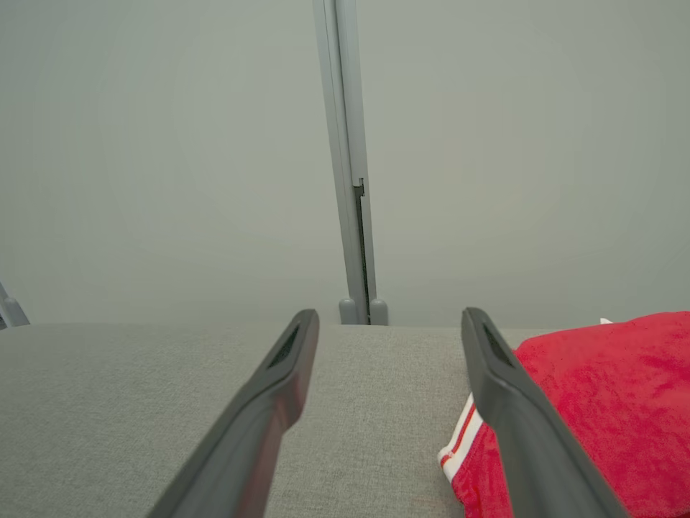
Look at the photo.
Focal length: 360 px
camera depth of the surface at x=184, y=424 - 32 centimetres.
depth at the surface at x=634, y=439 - 19 centimetres.
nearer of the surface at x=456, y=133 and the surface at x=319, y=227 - The surface at x=456, y=133.
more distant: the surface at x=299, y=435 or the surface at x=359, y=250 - The surface at x=359, y=250.
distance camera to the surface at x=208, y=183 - 76 centimetres.
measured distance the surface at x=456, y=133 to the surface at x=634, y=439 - 54 centimetres.
